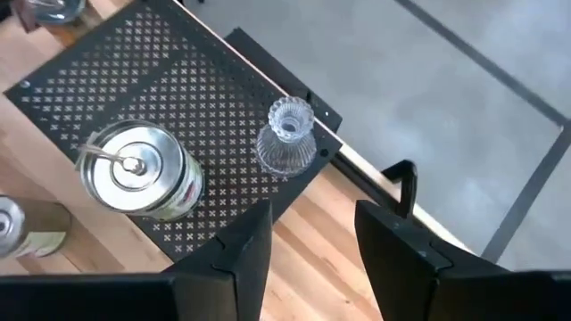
If the silvery lidded tin at x=138, y=169 were pushed sideways toward the image's nearest edge, would it go left or right? left
Which side of the black perforated stand at x=169, y=89 do I nudge, right or left, so it ends up closer to the middle of the image? left
